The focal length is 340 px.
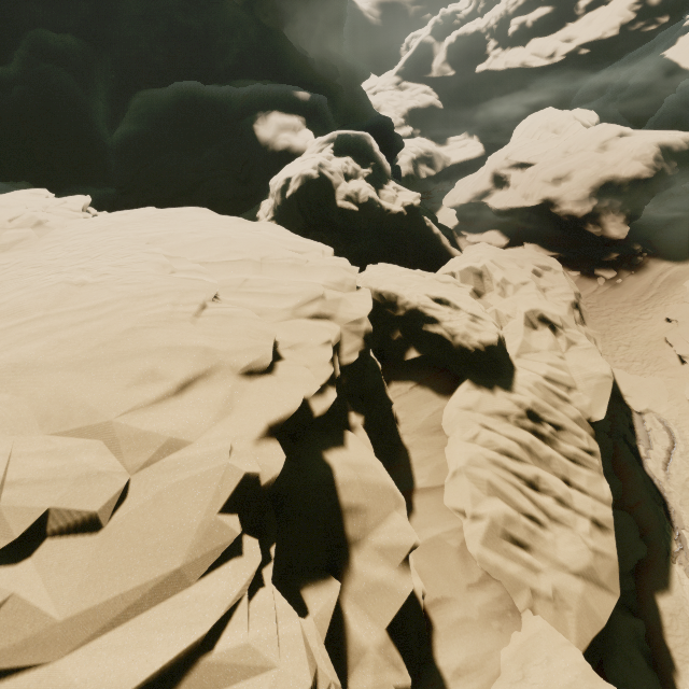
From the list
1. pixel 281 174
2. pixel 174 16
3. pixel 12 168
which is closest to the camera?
pixel 281 174

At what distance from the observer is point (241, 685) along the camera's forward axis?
12.2ft

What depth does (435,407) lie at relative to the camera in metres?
11.4

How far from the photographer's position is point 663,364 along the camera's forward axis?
17.0m

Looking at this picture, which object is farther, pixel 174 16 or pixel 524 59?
pixel 524 59

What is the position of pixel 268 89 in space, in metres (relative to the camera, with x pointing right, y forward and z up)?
(-5.39, 24.48, 18.10)

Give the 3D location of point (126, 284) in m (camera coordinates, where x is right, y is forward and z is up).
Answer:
(-4.79, 7.57, 1.31)

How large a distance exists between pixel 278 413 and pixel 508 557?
731 cm

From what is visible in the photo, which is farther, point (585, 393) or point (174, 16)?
point (174, 16)

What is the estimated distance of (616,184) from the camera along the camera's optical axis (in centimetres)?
2452

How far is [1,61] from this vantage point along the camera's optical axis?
23125mm

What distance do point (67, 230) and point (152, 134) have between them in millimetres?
15018

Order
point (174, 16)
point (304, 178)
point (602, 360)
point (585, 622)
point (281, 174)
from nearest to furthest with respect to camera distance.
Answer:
1. point (585, 622)
2. point (602, 360)
3. point (304, 178)
4. point (281, 174)
5. point (174, 16)

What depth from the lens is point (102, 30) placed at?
25203 mm

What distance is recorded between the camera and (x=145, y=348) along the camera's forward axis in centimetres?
625

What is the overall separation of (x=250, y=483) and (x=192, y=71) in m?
37.3

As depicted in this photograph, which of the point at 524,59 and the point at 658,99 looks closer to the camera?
the point at 524,59

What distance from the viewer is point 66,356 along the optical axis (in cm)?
601

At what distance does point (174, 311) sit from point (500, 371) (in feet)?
34.6

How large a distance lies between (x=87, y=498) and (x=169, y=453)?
1050 millimetres

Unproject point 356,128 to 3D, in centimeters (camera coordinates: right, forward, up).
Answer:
(113, 3145, 1971)

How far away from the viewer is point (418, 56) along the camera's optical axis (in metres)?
55.2

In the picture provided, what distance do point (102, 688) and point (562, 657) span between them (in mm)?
8214
